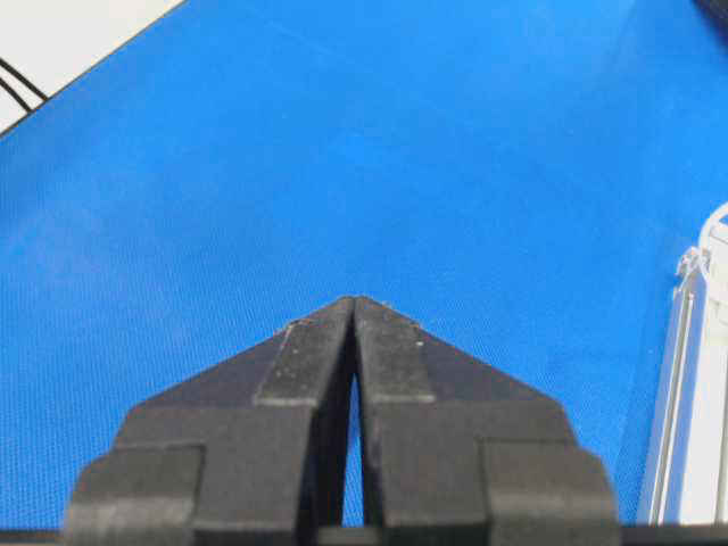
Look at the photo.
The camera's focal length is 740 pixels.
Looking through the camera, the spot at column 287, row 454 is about 8.3 centimeters away.
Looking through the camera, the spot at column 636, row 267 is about 32.7 centimeters away.
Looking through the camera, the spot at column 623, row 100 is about 41.0 centimeters away.
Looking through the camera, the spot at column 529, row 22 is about 44.0 centimeters away.
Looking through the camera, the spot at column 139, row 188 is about 29.1 centimeters away.
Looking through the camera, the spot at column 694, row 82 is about 44.1 centimeters away.
